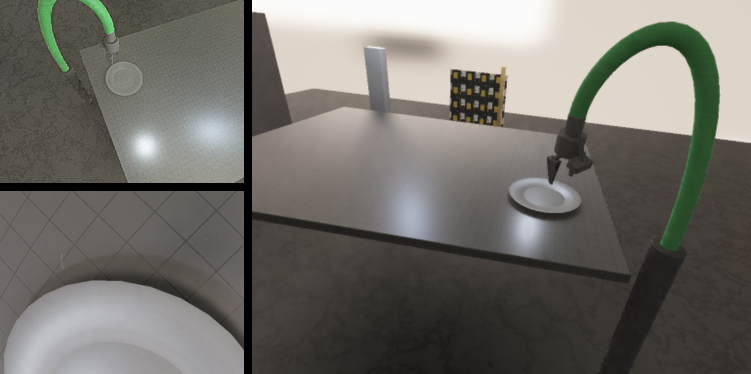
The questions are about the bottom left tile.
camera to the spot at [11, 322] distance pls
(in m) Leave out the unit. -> 0.253
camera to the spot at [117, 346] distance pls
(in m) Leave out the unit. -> 0.218
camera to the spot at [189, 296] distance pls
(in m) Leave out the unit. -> 0.196
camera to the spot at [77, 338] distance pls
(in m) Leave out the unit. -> 0.225
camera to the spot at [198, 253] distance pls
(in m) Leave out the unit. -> 0.187
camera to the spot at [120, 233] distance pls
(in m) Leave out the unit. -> 0.201
